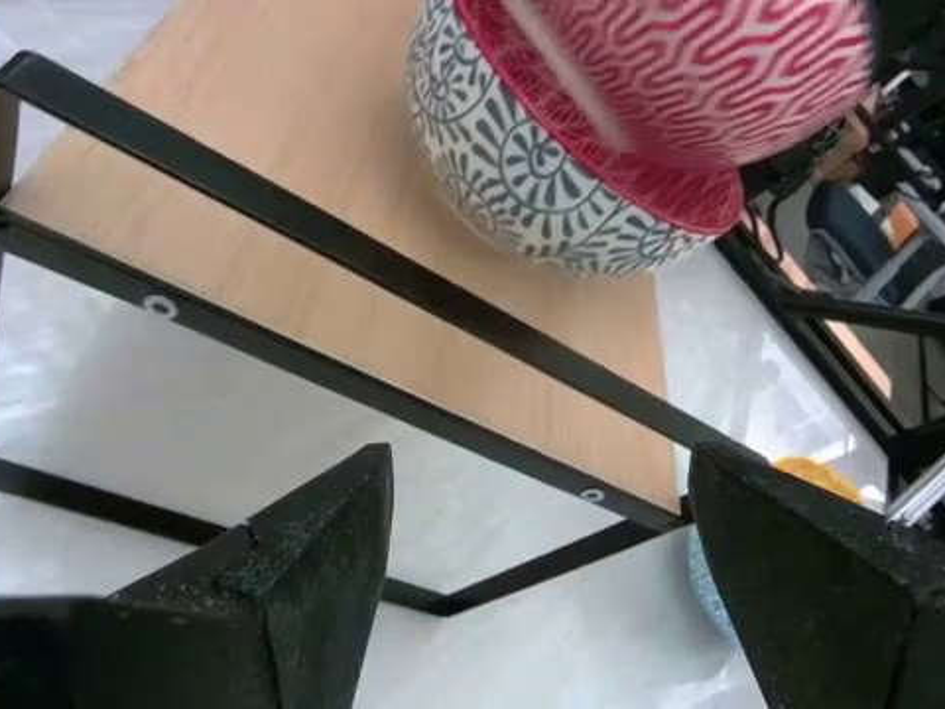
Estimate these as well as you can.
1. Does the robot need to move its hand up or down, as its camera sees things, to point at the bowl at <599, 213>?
Shift up.
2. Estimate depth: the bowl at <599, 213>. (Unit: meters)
0.161 m, roughly.
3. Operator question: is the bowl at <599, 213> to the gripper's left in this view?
no
